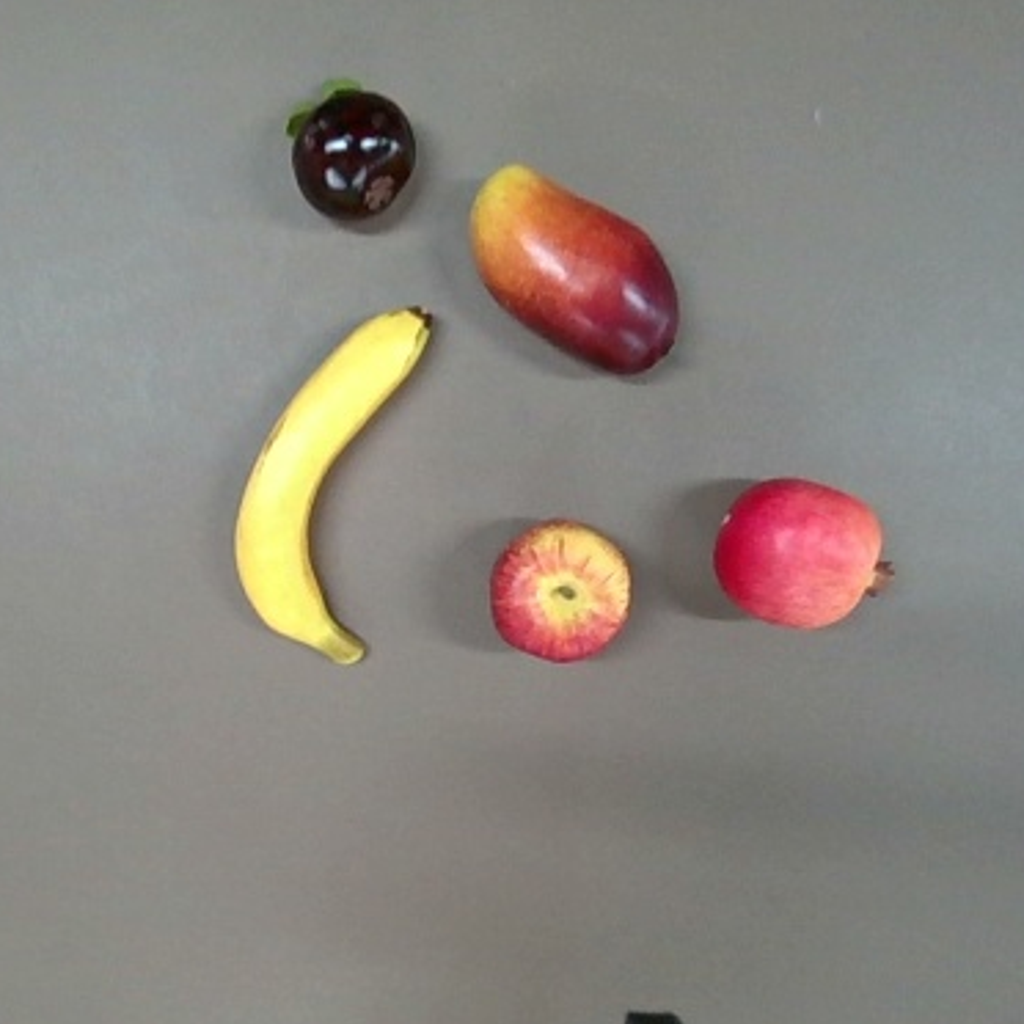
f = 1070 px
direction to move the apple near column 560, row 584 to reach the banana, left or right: left
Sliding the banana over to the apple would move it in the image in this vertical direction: down.
